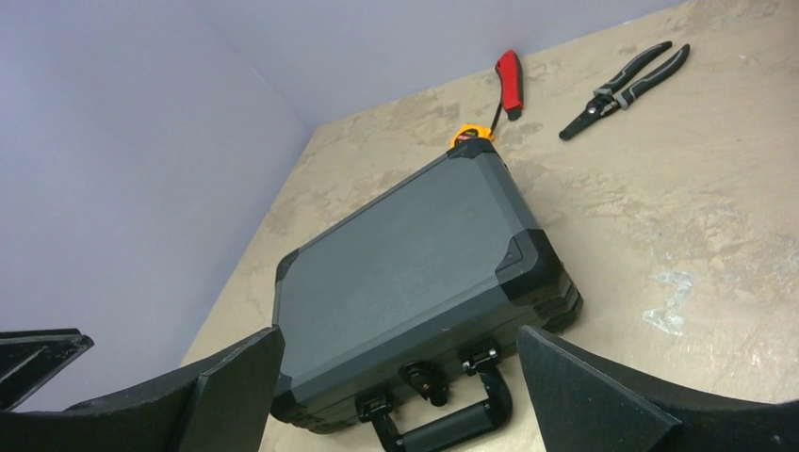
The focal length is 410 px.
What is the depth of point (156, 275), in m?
0.746
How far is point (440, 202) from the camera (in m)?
0.425
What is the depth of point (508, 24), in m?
0.652
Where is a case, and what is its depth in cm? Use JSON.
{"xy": [409, 292], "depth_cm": 37.9}
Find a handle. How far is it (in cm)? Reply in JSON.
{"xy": [650, 54], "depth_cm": 50.7}
